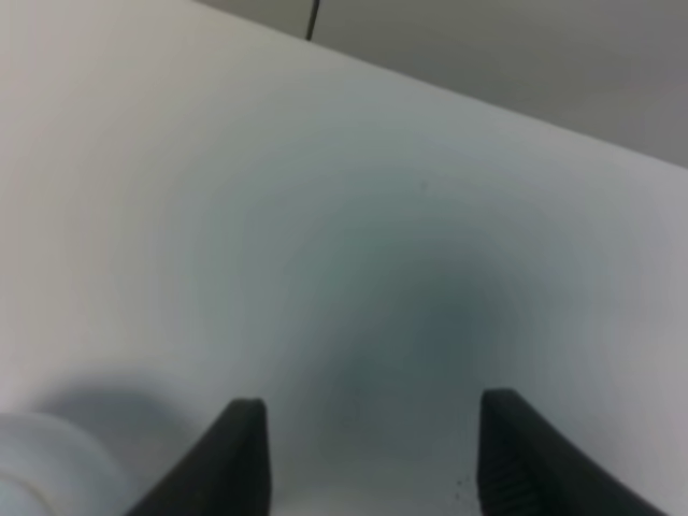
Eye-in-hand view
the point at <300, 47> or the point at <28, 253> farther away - The point at <300, 47>.
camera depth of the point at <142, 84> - 10 inches.
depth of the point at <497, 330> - 10 inches.
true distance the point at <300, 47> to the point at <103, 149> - 3 inches.
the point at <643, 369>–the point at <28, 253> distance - 9 inches.
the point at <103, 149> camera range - 10 inches.
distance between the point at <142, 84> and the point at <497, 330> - 7 inches.
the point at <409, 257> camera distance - 10 inches.
